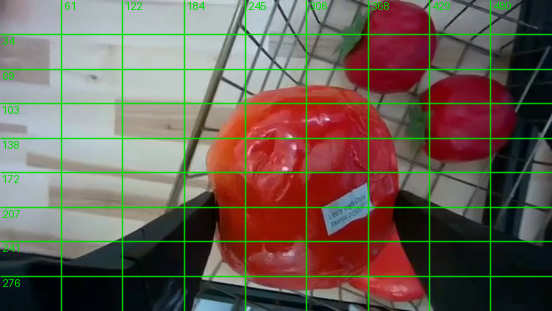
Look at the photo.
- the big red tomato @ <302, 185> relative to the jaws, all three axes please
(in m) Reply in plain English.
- 0.003 m left, 0.016 m up and 0.017 m back in the gripper frame.
